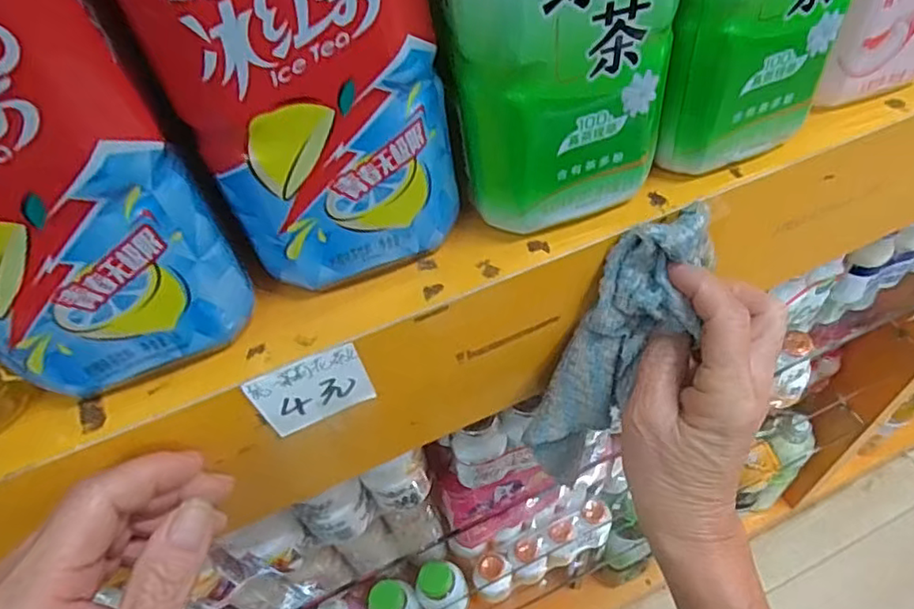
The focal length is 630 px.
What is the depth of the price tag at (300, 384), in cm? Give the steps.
Edges: (257, 413), (365, 366)
Real span ≈ 5.3 cm
Span in the image = sqrt((365 - 257)^2 + (413 - 366)^2) = 118 px
Depth = focal length * real span / span in the image = 630 * 5.3 / 118 = 28.3 cm
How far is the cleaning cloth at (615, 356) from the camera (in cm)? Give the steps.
Edges: (696, 203), (565, 482)
Real span ≈ 16.3 cm
Span in the image = sqrt((696 - 565)^2 + (482 - 203)^2) = 308 px
Depth = focal length * real span / span in the image = 630 * 16.3 / 308 = 33.3 cm
